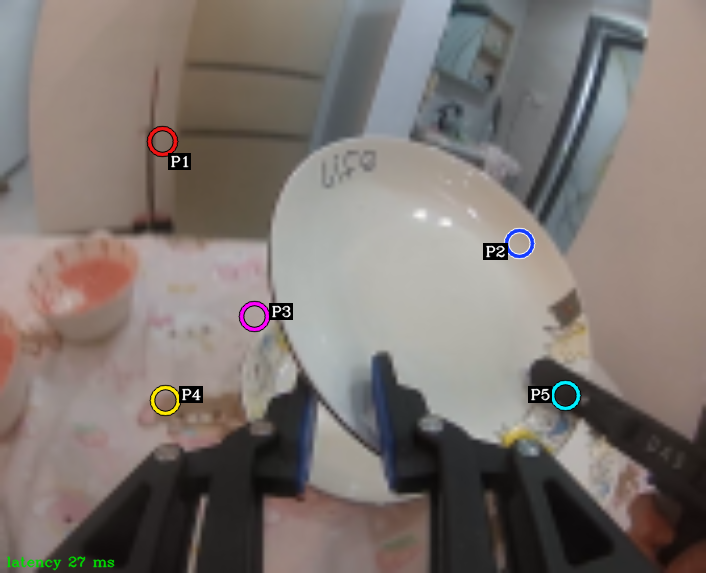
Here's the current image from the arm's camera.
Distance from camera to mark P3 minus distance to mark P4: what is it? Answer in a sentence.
The additional distance from the camera to mark P3, beyond mark P4, is 11.1 cm.

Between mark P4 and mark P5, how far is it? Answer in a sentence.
The actual distance between mark P5 and mark P4 is close to 28.2 cm.

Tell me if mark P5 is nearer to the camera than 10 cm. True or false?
false

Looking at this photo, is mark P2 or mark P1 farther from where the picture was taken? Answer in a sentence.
Of mark P2 and mark P1, the camera is farther from mark P1.

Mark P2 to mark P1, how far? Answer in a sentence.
The direct distance between mark P2 and mark P1 works out to 141.6 cm.

